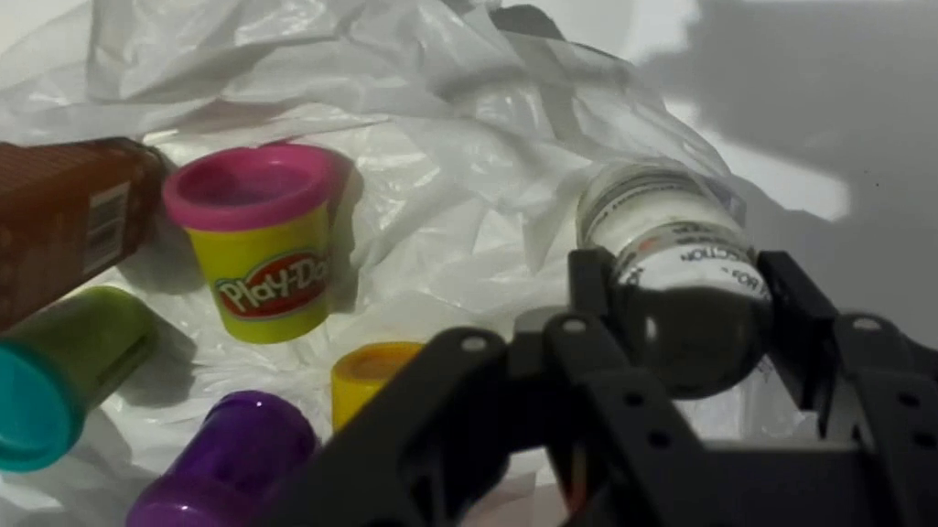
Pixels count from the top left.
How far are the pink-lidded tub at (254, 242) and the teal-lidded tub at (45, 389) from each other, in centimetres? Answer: 9.1 centimetres
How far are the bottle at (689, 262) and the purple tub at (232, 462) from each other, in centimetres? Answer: 19.8 centimetres
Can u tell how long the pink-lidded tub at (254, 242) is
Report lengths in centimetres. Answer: 6.4 centimetres
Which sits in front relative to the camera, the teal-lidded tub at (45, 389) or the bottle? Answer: the bottle
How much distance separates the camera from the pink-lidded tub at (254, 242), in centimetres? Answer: 20.6 centimetres
